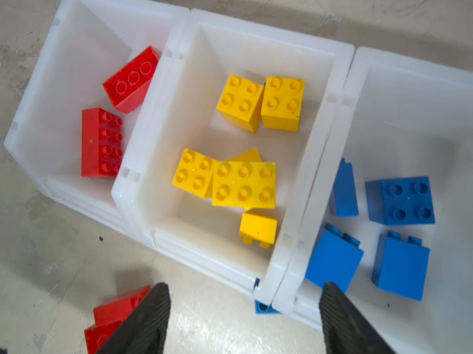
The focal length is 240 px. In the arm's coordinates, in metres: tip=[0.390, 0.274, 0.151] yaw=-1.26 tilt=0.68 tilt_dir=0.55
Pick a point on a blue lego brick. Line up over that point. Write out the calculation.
Blue lego brick: pixel (399, 198)
Spot straight below the gripper: (269, 250)
Offset right in the picture ≈ 0.097 m
Offset up in the picture ≈ 0.040 m
Picture right, in the arm's axes = (cos(yaw), sin(yaw)) = (cos(-1.26), sin(-1.26)) = (0.306, -0.952)
Picture up, in the arm's axes = (-sin(yaw), cos(yaw)) = (0.952, 0.306)
Move = offset right · picture right + offset up · picture up = 0.097 · (0.306, -0.952) + 0.040 · (0.952, 0.306) = (0.068, -0.080) m
New position = tip + move = (0.390, 0.274) + (0.068, -0.080) = (0.458, 0.194) m
Length of the move = √(0.068² + (-0.080)²) = 0.105 m
Lined up to begin with (within 0.02 m)? 0.105 ≥ 0.02, so no
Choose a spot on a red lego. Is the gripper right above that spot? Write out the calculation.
Red lego: pixel (101, 138)
Spot straight below the gripper: (269, 250)
Offset right in the picture ≈ -0.165 m
Offset up in the picture ≈ 0.100 m
Picture right, in the arm's axes = (cos(yaw), sin(yaw)) = (cos(-1.26), sin(-1.26)) = (0.306, -0.952)
Picture up, in the arm's axes = (-sin(yaw), cos(yaw)) = (0.952, 0.306)
Move = offset right · picture right + offset up · picture up = -0.165 · (0.306, -0.952) + 0.100 · (0.952, 0.306) = (0.045, 0.188) m
New position = tip + move = (0.390, 0.274) + (0.045, 0.188) = (0.435, 0.462) m
Length of the move = √(0.045² + 0.188²) = 0.193 m
Lined up (within 0.02 m)? 0.193 ≥ 0.02, so no
